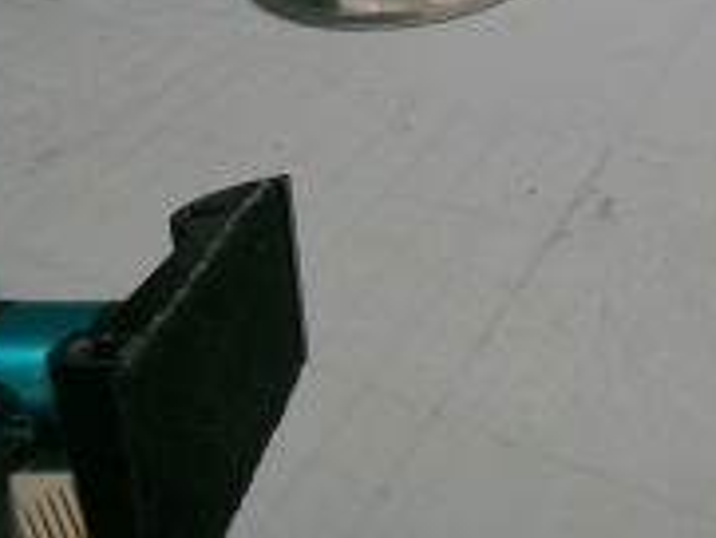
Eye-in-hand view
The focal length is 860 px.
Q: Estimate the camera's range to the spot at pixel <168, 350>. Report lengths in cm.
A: Its depth is about 7.4 cm.
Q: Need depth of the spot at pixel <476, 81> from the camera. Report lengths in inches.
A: About 12.8 in.
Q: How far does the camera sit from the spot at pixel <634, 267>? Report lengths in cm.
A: The depth is 23.9 cm.
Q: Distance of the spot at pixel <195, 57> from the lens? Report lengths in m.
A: 0.371 m, roughly.
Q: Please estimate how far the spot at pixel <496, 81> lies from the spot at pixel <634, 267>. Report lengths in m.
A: Around 0.113 m, point to point.
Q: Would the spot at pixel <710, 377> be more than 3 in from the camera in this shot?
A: yep
